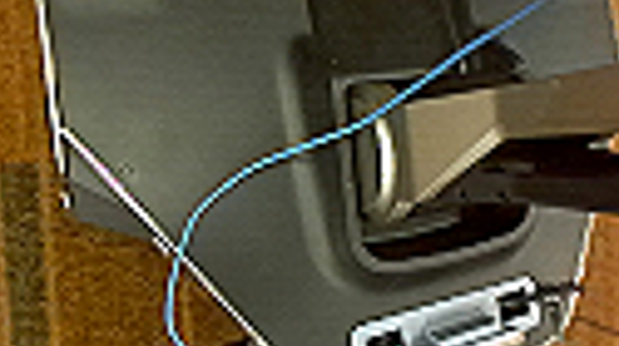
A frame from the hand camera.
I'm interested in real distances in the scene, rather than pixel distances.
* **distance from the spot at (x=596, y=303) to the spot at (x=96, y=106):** 1112mm
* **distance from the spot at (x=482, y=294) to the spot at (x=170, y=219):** 321mm
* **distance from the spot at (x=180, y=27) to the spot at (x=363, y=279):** 278mm
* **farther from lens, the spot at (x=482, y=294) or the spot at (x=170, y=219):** the spot at (x=482, y=294)
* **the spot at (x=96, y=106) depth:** 368mm
